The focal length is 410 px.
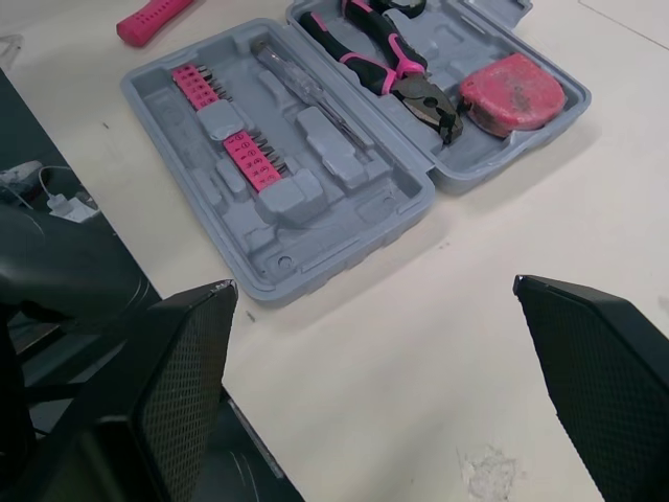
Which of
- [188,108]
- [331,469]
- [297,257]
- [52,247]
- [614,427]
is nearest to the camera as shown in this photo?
[614,427]

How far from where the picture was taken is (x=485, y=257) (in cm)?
23.4

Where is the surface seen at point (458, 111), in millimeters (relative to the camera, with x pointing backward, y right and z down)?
(-272, 81, -97)

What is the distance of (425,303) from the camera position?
221mm

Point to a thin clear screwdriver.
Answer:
[315,88]

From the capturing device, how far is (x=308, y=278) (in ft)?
0.692

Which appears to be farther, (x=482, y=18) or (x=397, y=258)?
(x=482, y=18)

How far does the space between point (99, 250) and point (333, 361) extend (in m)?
0.293

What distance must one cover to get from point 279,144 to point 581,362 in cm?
22.5

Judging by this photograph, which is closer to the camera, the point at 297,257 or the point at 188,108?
the point at 297,257

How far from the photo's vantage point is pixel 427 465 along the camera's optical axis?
0.609ft

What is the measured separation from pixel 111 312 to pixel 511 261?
373 millimetres

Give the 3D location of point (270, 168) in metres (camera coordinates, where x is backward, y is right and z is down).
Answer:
(-0.247, -0.040, -0.053)

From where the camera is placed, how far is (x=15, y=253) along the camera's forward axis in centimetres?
32.3

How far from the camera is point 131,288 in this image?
0.404m

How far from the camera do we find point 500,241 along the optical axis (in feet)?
0.782

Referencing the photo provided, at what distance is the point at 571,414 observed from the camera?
80mm

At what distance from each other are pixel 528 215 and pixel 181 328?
23.0 cm
